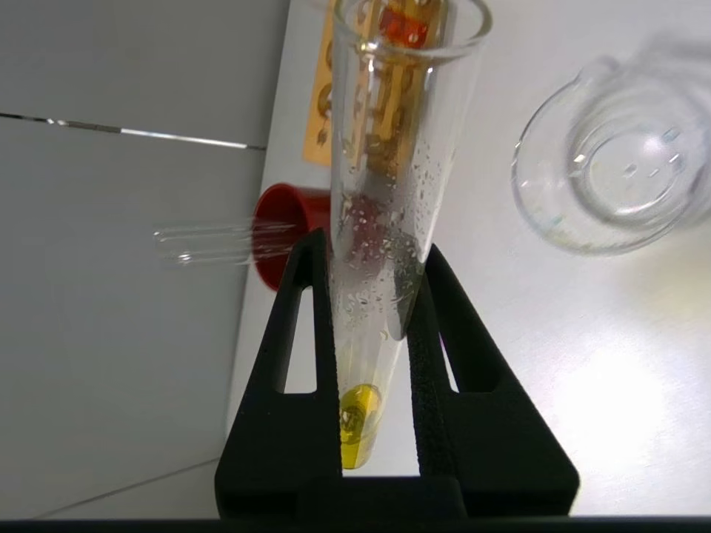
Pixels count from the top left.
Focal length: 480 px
Give a pixel on the dark red cup, and its distance along the optical axis in centimeters.
[285, 229], 39 centimeters
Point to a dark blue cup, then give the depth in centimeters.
I don't see any dark blue cup in this image.
